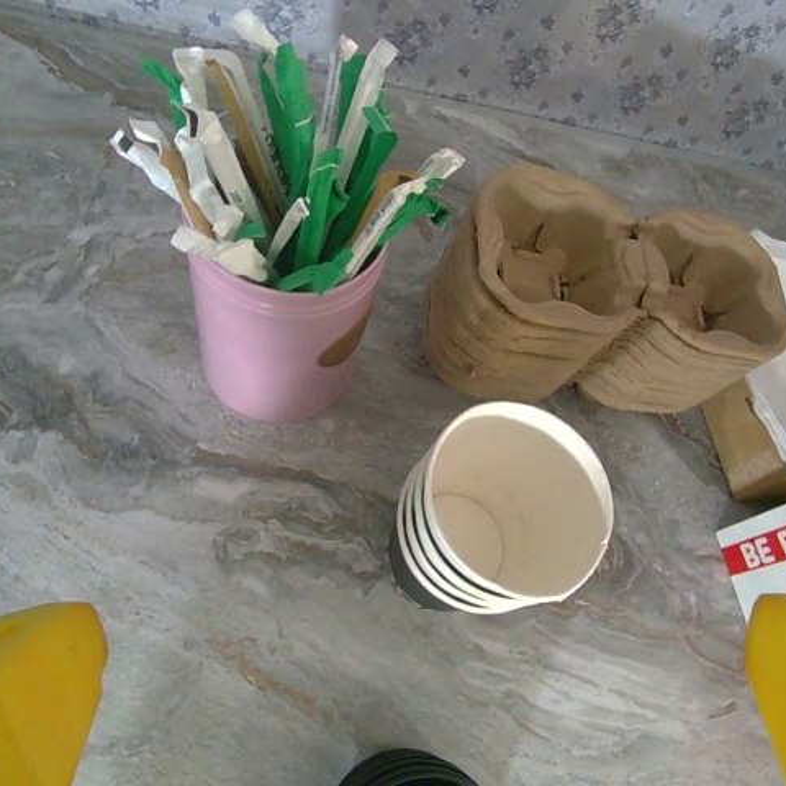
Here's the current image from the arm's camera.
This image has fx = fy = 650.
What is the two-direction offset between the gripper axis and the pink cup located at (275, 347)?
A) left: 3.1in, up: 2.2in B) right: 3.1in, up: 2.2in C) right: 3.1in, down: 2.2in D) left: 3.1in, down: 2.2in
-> D) left: 3.1in, down: 2.2in
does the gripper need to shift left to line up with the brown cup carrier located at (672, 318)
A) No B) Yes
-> A) No
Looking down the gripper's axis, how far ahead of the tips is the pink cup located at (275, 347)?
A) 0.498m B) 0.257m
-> B) 0.257m
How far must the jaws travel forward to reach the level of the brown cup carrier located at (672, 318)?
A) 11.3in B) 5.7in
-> A) 11.3in
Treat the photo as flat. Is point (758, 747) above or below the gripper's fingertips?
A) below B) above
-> A) below
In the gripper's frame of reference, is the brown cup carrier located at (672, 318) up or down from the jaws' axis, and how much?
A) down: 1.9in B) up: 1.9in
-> A) down: 1.9in
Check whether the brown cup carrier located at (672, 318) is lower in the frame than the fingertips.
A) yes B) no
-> B) no
